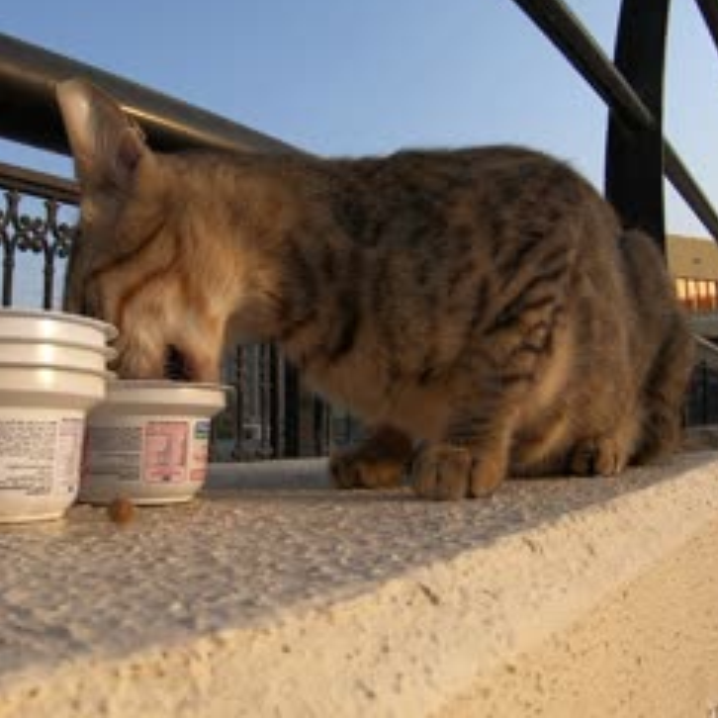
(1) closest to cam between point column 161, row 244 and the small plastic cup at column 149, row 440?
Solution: The small plastic cup at column 149, row 440
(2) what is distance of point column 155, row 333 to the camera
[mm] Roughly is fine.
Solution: 711mm
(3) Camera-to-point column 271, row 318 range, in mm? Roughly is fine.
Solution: 728mm
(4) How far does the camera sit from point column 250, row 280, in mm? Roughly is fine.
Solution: 731mm
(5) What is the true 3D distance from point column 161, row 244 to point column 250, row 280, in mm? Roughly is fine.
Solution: 49mm
